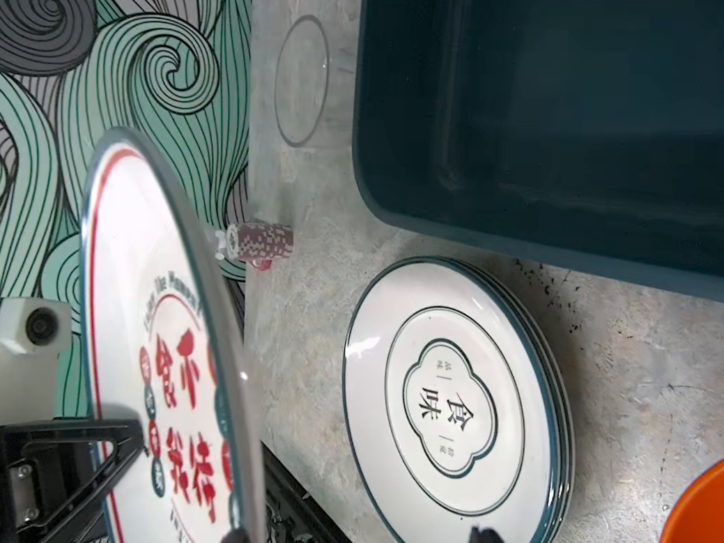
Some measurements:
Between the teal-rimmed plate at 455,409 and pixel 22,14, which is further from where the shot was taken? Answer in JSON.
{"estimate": "pixel 22,14"}
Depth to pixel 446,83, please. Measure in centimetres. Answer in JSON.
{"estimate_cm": 32.7}
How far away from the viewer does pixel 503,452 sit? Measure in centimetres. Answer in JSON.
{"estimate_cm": 28.6}
